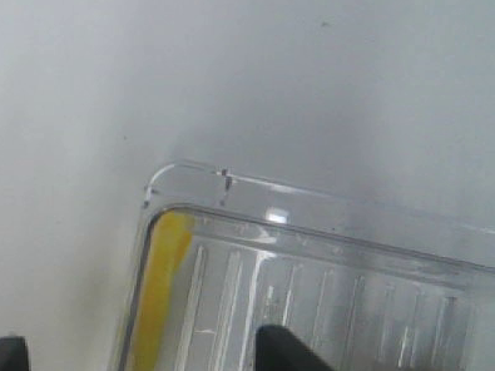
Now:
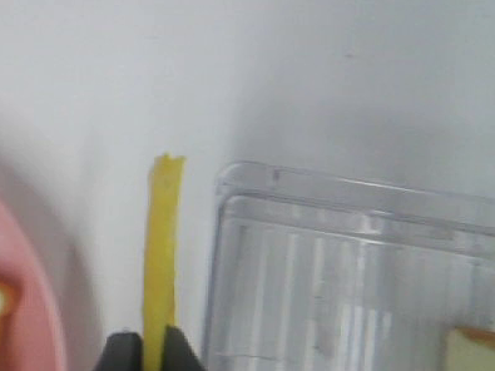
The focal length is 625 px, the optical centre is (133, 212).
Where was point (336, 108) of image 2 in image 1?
[299, 89]
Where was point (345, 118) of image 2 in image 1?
[309, 103]
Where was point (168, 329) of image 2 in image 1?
on the gripper
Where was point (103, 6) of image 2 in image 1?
out of view
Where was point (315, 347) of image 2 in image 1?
out of view
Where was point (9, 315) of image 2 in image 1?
out of view
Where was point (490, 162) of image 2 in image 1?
[478, 171]
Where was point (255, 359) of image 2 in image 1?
out of view
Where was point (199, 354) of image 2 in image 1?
out of view
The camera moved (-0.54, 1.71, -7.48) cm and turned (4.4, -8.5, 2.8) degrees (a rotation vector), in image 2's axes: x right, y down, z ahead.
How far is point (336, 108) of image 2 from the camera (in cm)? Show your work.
In image 1: (299, 89)
Lens distortion: small
Corrected for the turn = (299, 89) rotated by (-4.4, 8.5, -2.8) degrees = (395, 123)
Shift in x = 395 - 336 = 59 px
Pixels from centre = 395 - 133 = 262 px
Depth = (focal length * move right - pixels from centre * move ahead) / shift = (625 * (-0.54) - 262 * (-7.48)) / 59 = (-337.5 - (-1959.76)) / 59 = 1622.26 / 59 = 27.5 cm
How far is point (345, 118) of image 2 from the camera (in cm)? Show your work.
In image 1: (309, 103)
Lens distortion: small
Corrected for the turn = (309, 103) rotated by (-4.4, 8.5, -2.8) degrees = (407, 136)
Shift in x = 407 - 345 = 62 px
Pixels from centre = 407 - 133 = 274 px
Depth = (focal length * move right - pixels from centre * move ahead) / shift = (625 * (-0.54) - 274 * (-7.48)) / 62 = (-337.5 - (-2049.52)) / 62 = 1712.02 / 62 = 27.6 cm
